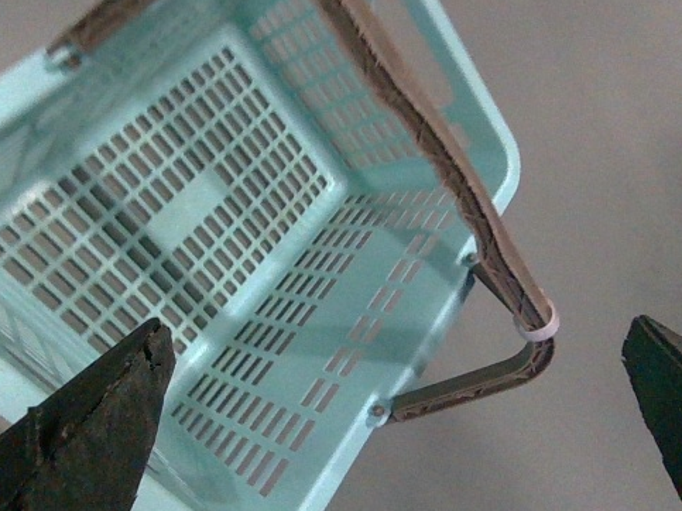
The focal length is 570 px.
how far till the fingertips are even with the basket at (x=485, y=150) Answer: 37.6 cm.
What's the lateral misalignment of the basket at (x=485, y=150) relative to the jaws? Answer: Right: 11.6 cm.
